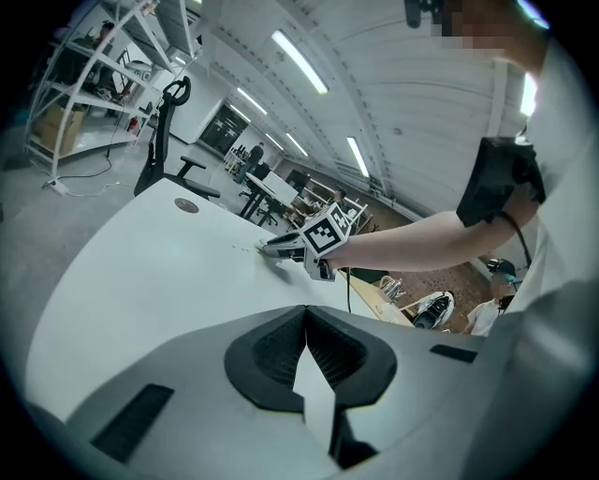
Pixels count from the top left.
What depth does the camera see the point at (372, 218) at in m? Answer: about 3.98 metres
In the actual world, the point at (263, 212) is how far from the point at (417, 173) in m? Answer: about 3.65 metres
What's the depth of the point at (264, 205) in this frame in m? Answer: about 4.09 metres
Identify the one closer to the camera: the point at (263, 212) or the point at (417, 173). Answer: the point at (417, 173)
